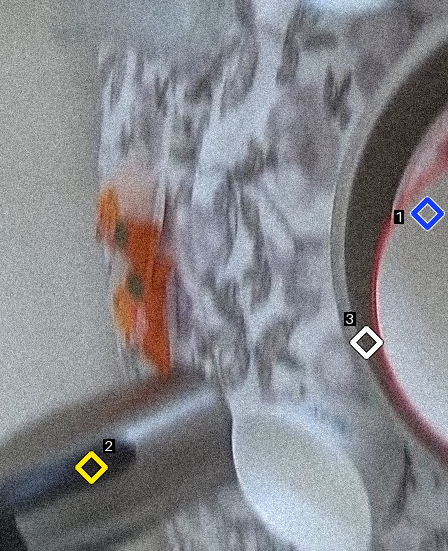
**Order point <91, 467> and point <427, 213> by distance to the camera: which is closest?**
point <427, 213>

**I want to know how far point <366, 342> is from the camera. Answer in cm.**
about 22.5 centimeters

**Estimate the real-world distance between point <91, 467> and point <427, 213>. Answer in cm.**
about 26.3 centimeters

